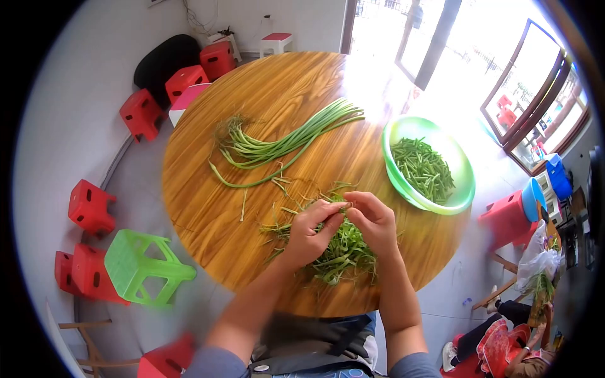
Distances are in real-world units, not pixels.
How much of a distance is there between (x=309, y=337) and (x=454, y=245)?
467 millimetres

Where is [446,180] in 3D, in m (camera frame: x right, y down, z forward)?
(0.394, -0.041, 0.444)

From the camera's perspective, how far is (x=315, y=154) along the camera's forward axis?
19.31 inches

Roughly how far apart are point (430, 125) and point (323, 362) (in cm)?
63.7

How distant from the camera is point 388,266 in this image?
0.285m

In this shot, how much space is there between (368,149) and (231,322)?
1.711 ft

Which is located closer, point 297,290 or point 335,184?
point 297,290

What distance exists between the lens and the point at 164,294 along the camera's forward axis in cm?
74.5

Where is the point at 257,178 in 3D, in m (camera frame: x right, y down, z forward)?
(-0.122, -0.040, 0.452)

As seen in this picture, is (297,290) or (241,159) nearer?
(297,290)

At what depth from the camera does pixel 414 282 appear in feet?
1.194

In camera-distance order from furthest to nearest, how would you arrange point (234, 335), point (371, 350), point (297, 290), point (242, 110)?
point (242, 110) → point (371, 350) → point (297, 290) → point (234, 335)

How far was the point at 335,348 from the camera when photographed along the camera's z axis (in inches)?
13.78

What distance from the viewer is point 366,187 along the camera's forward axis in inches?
17.89

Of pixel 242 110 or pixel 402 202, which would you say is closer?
pixel 402 202

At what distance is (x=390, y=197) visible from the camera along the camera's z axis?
44.8 cm

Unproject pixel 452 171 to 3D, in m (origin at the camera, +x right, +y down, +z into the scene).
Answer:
(0.430, -0.070, 0.454)

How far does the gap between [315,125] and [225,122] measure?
272 millimetres

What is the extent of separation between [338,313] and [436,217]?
13.60 inches

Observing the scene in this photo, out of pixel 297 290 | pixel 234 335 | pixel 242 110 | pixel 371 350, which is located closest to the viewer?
pixel 234 335

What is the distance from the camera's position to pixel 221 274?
0.354 metres

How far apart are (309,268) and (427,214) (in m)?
0.331

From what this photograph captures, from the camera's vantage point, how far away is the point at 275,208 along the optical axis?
424 mm
